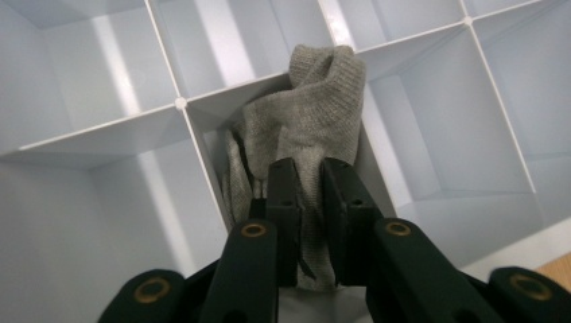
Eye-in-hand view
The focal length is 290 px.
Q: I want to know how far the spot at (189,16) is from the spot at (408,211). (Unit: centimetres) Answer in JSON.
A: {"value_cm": 15.1}
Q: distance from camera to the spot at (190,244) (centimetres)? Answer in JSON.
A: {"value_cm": 14.1}
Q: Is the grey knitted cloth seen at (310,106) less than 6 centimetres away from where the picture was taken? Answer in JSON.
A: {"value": false}
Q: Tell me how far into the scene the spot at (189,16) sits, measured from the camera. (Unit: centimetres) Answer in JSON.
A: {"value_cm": 15.0}
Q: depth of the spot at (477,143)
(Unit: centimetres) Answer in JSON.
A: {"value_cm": 13.5}
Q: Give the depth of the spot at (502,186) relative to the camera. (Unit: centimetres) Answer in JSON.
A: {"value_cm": 12.9}
